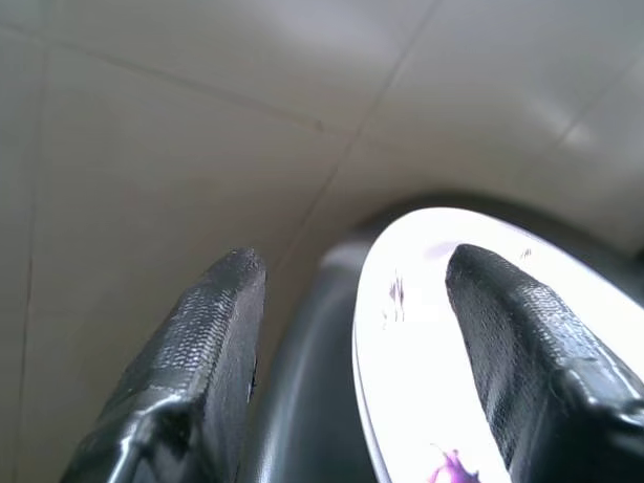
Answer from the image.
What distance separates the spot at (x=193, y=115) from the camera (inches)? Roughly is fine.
Close to 10 inches.
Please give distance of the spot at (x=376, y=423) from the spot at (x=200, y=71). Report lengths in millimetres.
About 213 millimetres.
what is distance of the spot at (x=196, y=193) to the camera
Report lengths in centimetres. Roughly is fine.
31 centimetres from the camera.
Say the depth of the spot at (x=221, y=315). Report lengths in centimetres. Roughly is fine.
I'd say 7 centimetres.
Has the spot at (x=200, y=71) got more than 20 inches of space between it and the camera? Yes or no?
no
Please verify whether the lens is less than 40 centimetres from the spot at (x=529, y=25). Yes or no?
yes
